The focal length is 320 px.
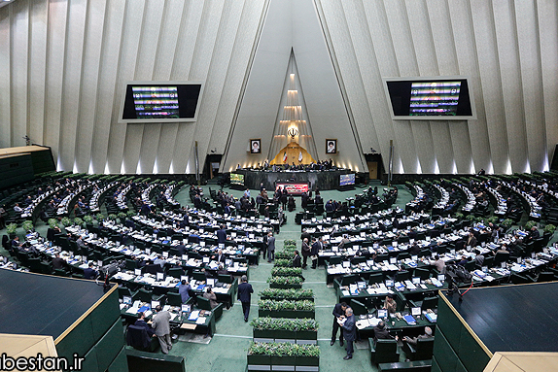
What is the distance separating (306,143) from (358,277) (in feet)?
86.1

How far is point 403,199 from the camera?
79.4 feet

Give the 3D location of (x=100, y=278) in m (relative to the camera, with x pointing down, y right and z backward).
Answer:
(1.83, -3.54, -6.33)

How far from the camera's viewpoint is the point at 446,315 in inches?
200

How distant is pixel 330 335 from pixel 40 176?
93.6 ft

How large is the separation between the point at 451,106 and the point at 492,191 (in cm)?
840

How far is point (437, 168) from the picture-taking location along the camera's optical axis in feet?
94.5

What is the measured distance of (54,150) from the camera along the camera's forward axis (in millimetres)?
27933

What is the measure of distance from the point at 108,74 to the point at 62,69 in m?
3.27

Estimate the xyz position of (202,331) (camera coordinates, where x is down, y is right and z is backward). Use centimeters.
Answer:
(355, -186, -779)

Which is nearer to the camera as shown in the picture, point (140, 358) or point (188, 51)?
point (140, 358)

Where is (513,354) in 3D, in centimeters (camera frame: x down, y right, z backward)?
(197, 276, -372)

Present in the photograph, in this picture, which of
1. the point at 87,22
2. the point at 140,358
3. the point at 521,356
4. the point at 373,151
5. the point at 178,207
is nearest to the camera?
the point at 521,356

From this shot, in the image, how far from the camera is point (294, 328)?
7.17 metres

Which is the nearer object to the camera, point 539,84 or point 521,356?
point 521,356

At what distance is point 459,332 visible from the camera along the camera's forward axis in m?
4.65

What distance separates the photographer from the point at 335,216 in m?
17.8

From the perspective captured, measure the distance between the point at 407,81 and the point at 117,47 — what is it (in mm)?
23048

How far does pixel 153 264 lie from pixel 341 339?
6.01 m

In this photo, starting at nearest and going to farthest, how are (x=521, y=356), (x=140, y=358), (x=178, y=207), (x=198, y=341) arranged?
1. (x=521, y=356)
2. (x=140, y=358)
3. (x=198, y=341)
4. (x=178, y=207)

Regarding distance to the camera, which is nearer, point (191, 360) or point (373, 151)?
point (191, 360)

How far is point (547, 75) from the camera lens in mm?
22241

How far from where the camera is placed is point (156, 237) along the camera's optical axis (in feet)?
44.3
